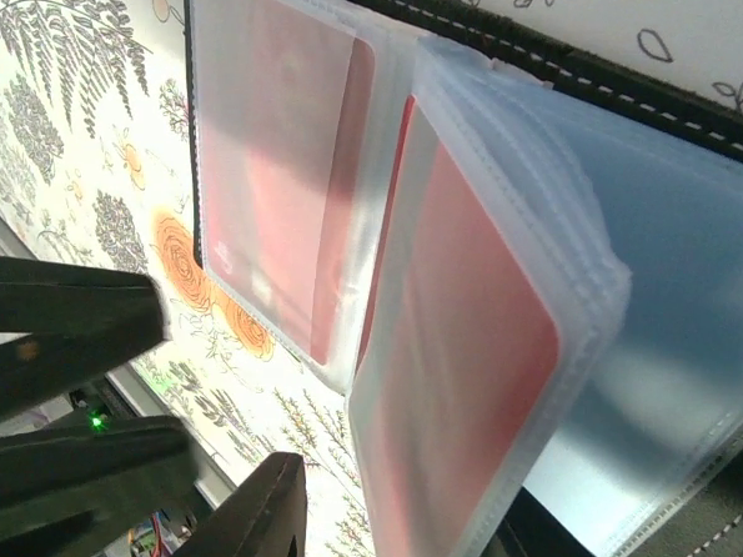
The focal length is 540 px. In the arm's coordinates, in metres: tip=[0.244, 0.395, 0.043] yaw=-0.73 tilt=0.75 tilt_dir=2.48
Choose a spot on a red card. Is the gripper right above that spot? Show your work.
Red card: pixel (468, 396)
Spot straight below the gripper: (393, 473)
Offset right in the picture ≈ 0.017 m
Offset up in the picture ≈ 0.030 m
Picture right, in the arm's axes = (cos(yaw), sin(yaw)) = (cos(-0.73), sin(-0.73)) = (0.745, -0.667)
Picture up, in the arm's axes = (-sin(yaw), cos(yaw)) = (0.667, 0.745)
Move = offset right · picture right + offset up · picture up = 0.017 · (0.745, -0.667) + 0.030 · (0.667, 0.745) = (0.033, 0.011) m
Goal = tip + move = (0.244, 0.395) + (0.033, 0.011) = (0.277, 0.406) m
Length of the move = √(0.033² + 0.011²) = 0.035 m
Lined up (within 0.02 m)? 0.035 ≥ 0.02, so no
